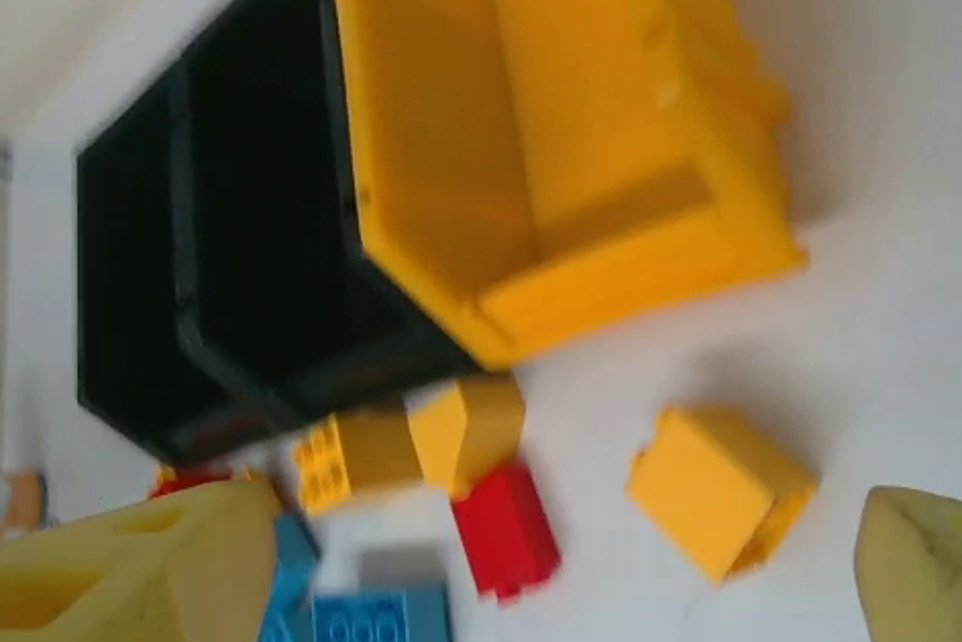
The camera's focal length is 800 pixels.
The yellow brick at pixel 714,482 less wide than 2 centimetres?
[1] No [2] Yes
1

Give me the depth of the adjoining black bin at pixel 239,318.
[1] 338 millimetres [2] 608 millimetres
1

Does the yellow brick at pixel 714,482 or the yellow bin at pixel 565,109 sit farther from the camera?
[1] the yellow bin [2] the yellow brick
1

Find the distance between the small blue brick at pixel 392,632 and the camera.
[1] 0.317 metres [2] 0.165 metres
1

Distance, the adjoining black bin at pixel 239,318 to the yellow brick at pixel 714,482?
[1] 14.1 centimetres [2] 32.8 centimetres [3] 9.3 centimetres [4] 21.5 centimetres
4

